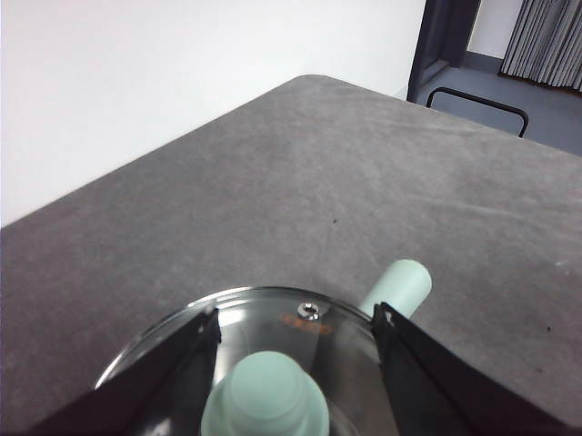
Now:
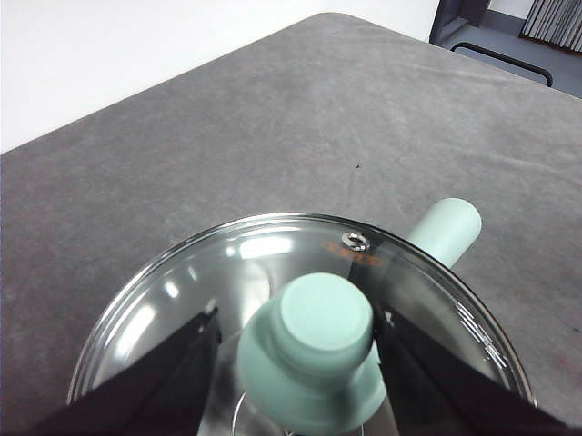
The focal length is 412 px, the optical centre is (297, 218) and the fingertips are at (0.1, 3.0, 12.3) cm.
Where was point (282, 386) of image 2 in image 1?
out of view
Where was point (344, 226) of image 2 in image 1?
[301, 296]
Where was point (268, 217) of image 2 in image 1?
[239, 291]
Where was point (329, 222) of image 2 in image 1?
[288, 293]
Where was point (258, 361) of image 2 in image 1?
[220, 429]
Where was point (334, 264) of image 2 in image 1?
[290, 334]
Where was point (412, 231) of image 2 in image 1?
[372, 289]
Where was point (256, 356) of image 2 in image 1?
[216, 423]
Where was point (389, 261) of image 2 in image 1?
[338, 327]
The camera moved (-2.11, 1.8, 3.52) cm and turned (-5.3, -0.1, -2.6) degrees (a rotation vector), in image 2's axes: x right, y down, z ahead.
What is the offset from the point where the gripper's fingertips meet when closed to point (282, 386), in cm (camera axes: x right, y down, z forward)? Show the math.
Same point in image 1: out of view, so can't triangulate
Depth ≈ 11.8 cm
Right of the camera = (x − centre x) × depth / focal length = (282 − 297) × 11.8 / 412 = -0.4 cm
Down from the camera = (y − centre y) × depth / focal length = (386 − 218) × 11.8 / 412 = 4.8 cm
From the fingertips = (right, down, depth) − fingertips = (-0.4, 4.8, 11.8) − (0.1, 3.0, 12.3) = (-0.5, 1.8, -0.5) cm
If I closed now, would that point be between the fingertips? maybe
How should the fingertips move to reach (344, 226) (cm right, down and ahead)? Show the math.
Same point in image 1: (301, 296)
Lens distortion: small
With the camera's turn undone = (301, 296) rotated by (5.3, 0.1, 2.6) degrees = (299, 257)
Shift in x = 299 − 344 = -45 px
Pixels from centre = 299 − 297 = 2 px
Depth = (focal length × move right − pixels from centre × move ahead) / shift = (412 × (-2.11) − 2 × 3.52) / (-45) = (-869.32 − 7.04) / (-45) = -876.36 / (-45) = 19.5 cm
Right of the camera = (x − centre x) × depth / focal length = (344 − 297) × 19.5 / 412 = 2.2 cm
Down from the camera = (y − centre y) × depth / focal length = (226 − 218) × 19.5 / 412 = 0.4 cm
From the fingertips = (right, down, depth) − fingertips = (2.2, 0.4, 19.5) − (0.1, 3.0, 12.3) = (2.1, -2.6, 7.2) cm
If I closed now, would that point be between the fingertips? no
